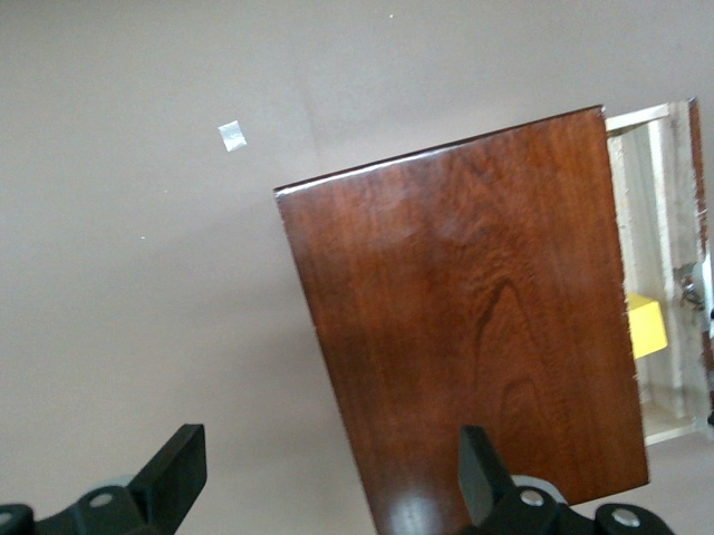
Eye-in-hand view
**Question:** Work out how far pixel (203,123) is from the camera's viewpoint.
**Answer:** 0.50 m

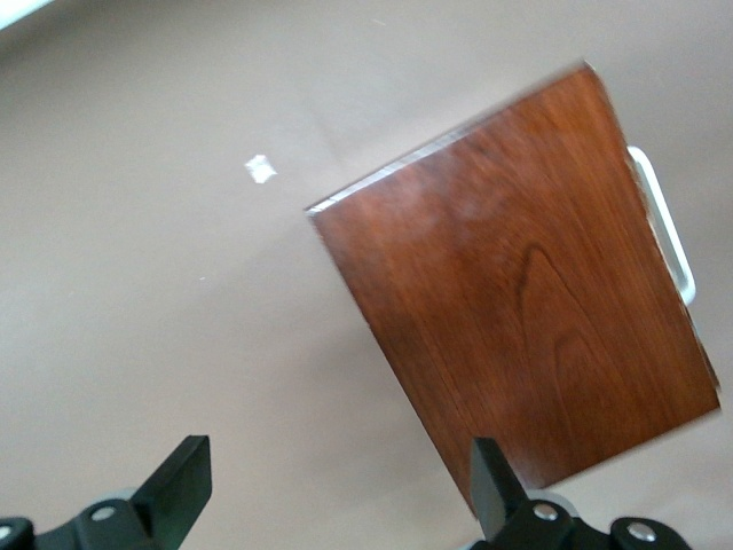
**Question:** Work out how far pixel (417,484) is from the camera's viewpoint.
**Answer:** 0.66 m

